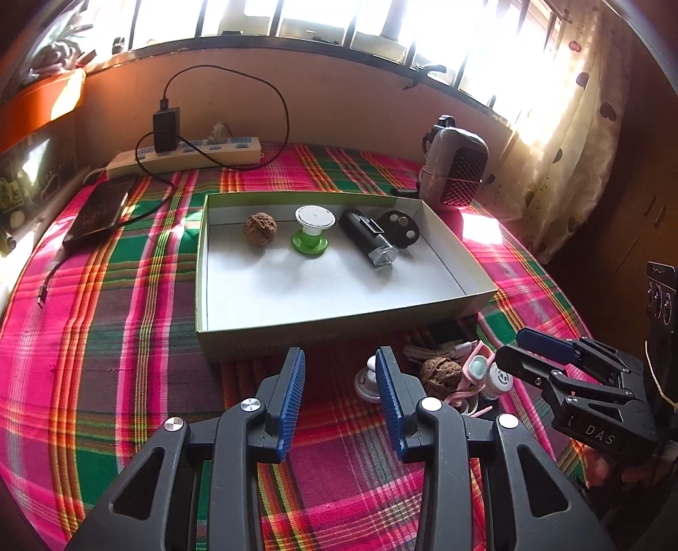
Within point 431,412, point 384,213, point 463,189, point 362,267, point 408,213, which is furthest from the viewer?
point 463,189

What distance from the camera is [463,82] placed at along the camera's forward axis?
1.428ft

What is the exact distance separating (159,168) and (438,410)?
418 millimetres

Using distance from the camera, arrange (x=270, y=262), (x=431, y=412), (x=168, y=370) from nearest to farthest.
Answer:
(x=431, y=412) < (x=168, y=370) < (x=270, y=262)

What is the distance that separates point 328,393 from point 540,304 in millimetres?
309

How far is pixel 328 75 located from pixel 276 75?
96 millimetres

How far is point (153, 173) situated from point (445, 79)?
0.623 metres

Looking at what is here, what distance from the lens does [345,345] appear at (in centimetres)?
17.6

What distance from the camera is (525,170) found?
555mm

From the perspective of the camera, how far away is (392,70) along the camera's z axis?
1.234 ft

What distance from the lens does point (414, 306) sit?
0.547 feet

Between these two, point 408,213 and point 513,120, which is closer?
point 408,213

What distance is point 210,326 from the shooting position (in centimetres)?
15.8

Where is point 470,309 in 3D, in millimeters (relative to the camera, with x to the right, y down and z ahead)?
(119, 19, 215)

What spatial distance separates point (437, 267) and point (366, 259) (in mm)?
81

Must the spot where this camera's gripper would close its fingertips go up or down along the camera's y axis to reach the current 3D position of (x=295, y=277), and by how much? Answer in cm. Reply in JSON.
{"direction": "up", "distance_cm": 4.3}

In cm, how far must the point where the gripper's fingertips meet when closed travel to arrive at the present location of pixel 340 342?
4.1

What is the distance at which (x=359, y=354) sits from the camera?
17.4 centimetres

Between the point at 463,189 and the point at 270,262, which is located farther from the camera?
the point at 463,189

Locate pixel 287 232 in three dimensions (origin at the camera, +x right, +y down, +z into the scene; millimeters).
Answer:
(-49, -53, 242)

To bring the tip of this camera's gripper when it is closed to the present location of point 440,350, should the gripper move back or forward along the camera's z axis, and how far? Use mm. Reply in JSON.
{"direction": "forward", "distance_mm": 51}

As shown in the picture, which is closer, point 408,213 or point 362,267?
point 362,267

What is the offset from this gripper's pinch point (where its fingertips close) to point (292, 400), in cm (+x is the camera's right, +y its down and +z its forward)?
(-1.6, 0.6, -4.4)

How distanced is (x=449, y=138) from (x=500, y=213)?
512 mm

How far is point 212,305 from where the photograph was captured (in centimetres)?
16.9

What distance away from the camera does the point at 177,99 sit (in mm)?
305

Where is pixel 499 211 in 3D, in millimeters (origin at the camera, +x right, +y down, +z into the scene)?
(491, -233, 665)
